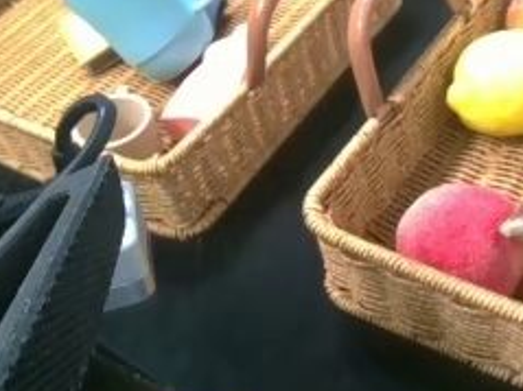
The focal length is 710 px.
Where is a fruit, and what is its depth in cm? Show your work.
Pixel: (519, 73)
Opposite edges: (516, 31), (516, 134)
Size in pixels = 134 - 31 = 103 px
Actual size ~ 6.3 cm
Depth = focal length * actual size / size in pixels = 710 * 6.3 / 103 = 43.4 cm
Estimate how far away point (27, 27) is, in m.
0.676
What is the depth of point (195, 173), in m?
0.451
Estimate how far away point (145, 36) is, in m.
0.548
